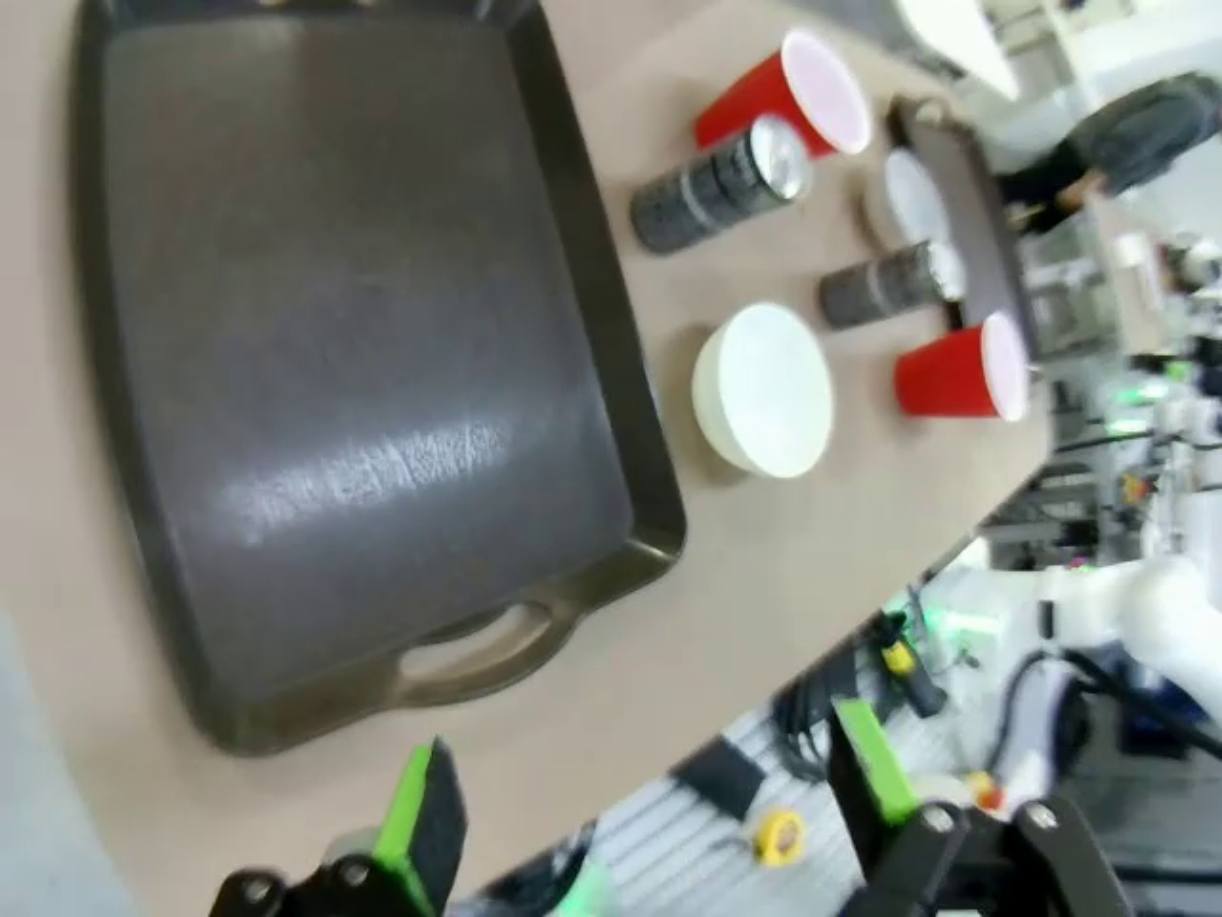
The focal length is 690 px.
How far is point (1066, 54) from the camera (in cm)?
249.3
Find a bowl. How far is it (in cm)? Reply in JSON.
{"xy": [760, 383], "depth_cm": 43.6}
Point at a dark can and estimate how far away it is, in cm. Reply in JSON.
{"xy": [753, 172], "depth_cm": 35.3}
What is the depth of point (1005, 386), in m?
0.524
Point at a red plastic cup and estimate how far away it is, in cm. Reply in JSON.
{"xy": [969, 373], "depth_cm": 51.7}
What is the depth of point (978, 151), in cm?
80.9
